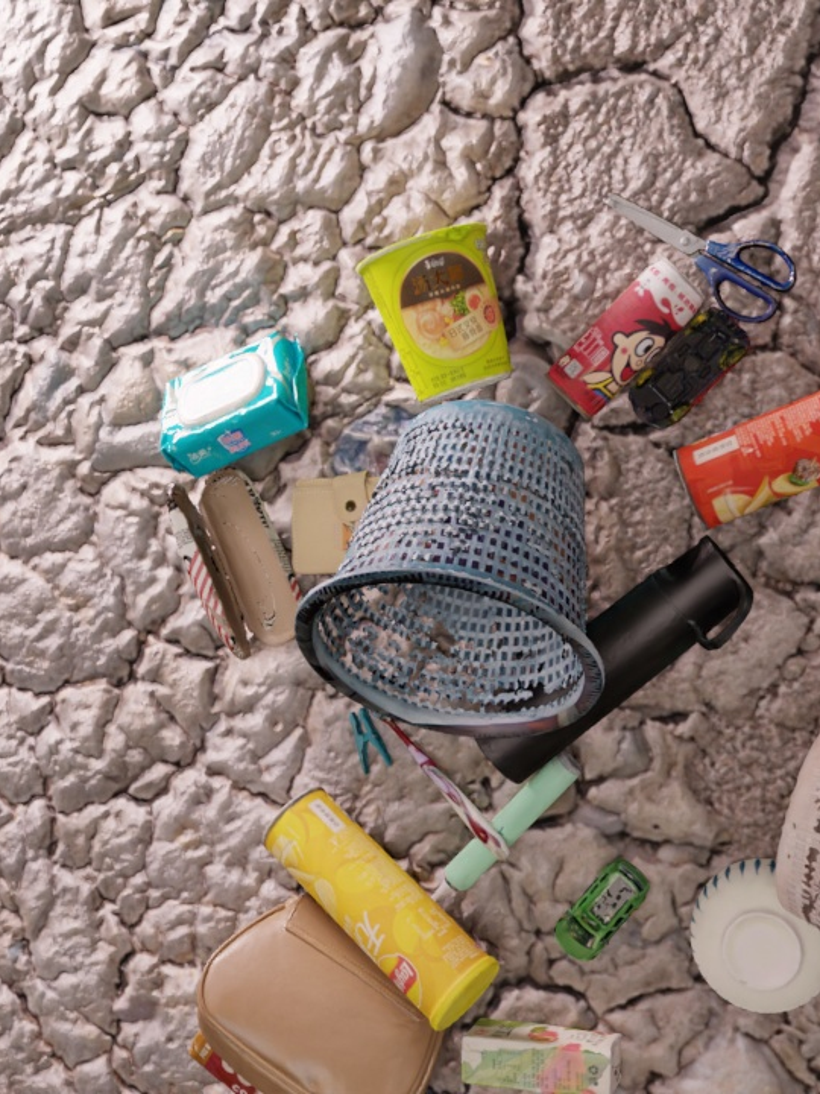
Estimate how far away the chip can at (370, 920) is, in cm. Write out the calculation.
Edge pixels: (282, 811), (474, 1003)
Physical size across the view ≈ 22.0 cm
Apparent size = √((474 − 282)² + (1003 − 811)²) = 272 px
Focal length ≈ 1390 px
Depth = focal length × physical size ÷ apparent size = 1390 × 22.0 ÷ 272 = 112.4 cm
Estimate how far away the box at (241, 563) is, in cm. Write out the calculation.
Edge pixels: (212, 473), (272, 647)
Physical size across the view ≈ 15.6 cm
Apparent size = √((272 − 212)² + (647 − 473)²) = 184 px
Depth = focal length × physical size ÷ apparent size = 1390 × 15.6 ÷ 184 = 117.8 cm
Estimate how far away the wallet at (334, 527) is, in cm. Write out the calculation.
Edge pixels: (332, 476), (331, 574)
Physical size across the view ≈ 8.3 cm
Apparent size = √((332 − 331)² + (574 − 476)²) = 98 px
Depth = focal length × physical size ÷ apparent size = 1390 × 8.3 ÷ 98 = 117.7 cm
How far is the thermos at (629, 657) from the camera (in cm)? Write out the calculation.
Edge pixels: (480, 750), (740, 573)
Physical size across the view ≈ 24.7 cm
Apparent size = √((740 − 480)² + (750 − 573)²) = 315 px
Depth = focal length × physical size ÷ apparent size = 1390 × 24.7 ÷ 315 = 109.0 cm
